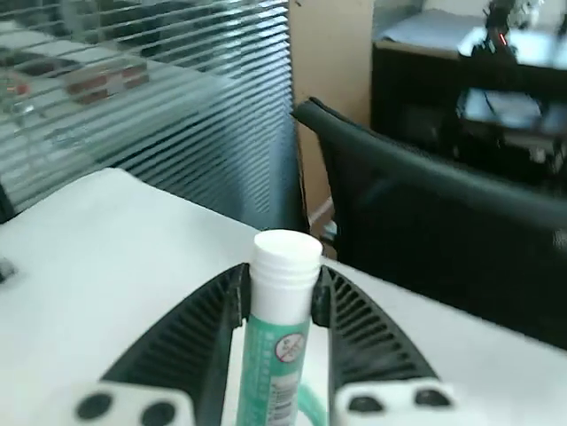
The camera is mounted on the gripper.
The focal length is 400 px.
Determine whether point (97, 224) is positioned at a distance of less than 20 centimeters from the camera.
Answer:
no
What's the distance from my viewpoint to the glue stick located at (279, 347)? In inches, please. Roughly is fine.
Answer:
approx. 5 inches
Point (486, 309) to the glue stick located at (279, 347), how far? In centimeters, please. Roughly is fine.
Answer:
approx. 47 centimeters
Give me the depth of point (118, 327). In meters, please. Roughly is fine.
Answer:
approx. 0.42 meters
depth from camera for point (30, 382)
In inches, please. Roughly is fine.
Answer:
approx. 15 inches
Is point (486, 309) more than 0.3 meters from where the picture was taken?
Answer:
yes
